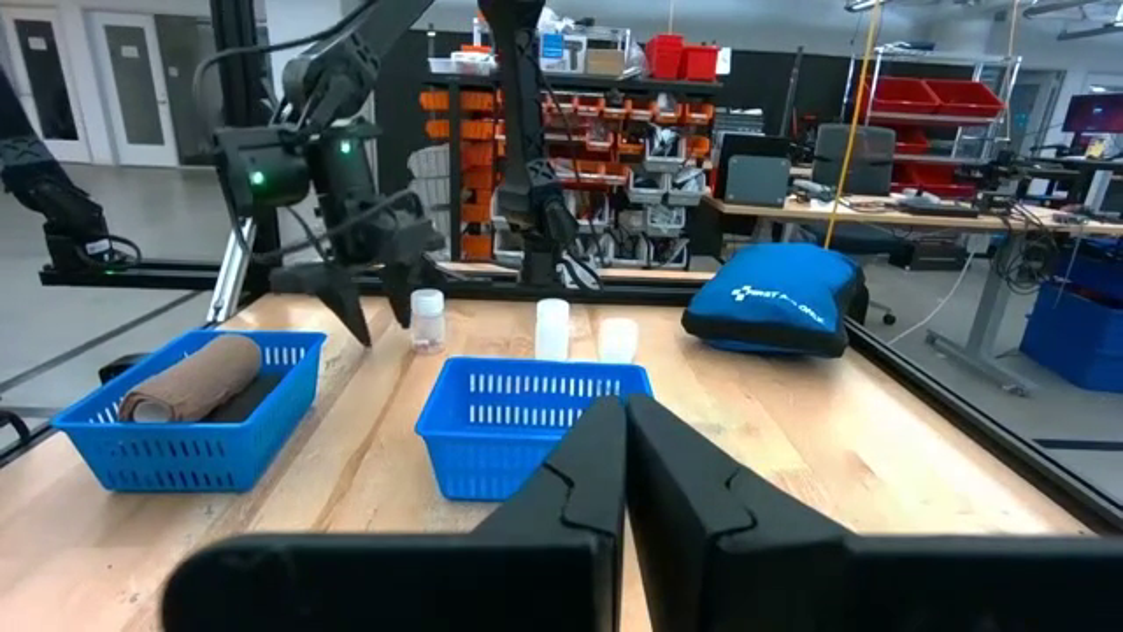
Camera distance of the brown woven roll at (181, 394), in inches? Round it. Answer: 14 inches
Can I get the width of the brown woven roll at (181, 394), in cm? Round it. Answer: 4 centimetres
